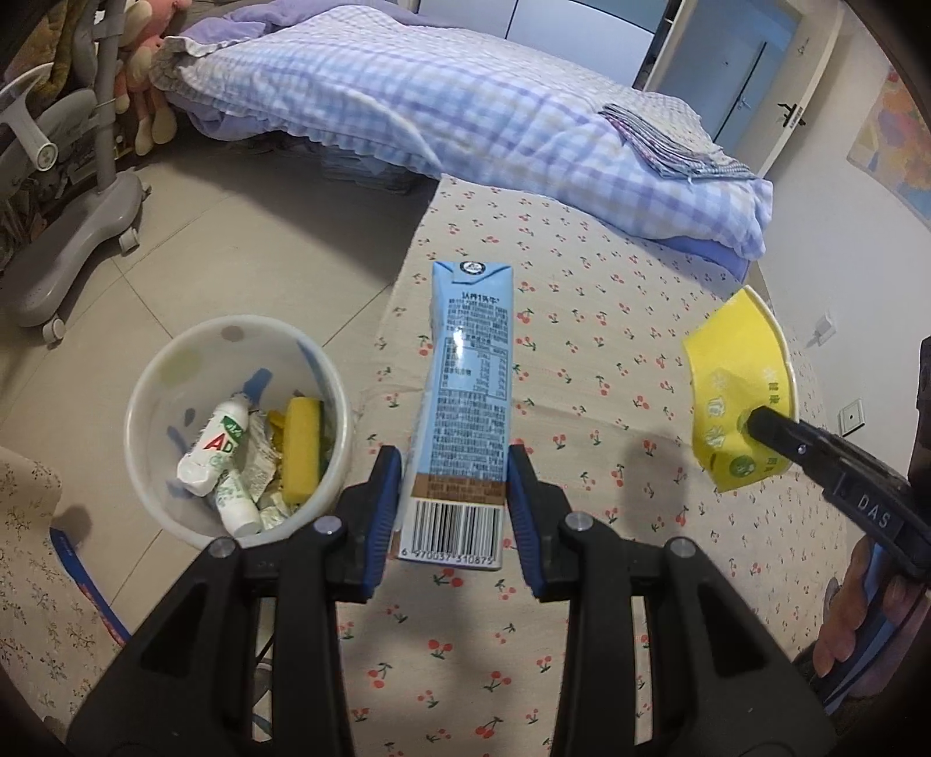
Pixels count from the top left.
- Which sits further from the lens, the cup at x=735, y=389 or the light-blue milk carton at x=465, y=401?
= cup
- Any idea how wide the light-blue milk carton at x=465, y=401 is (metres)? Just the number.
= 0.030
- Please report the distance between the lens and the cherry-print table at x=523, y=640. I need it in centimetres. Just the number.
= 16.7
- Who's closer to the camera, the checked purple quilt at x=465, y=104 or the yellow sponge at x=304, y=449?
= yellow sponge
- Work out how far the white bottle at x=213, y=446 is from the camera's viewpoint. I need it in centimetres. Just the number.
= 26.5
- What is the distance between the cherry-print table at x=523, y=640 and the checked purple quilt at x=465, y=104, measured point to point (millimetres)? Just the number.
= 652
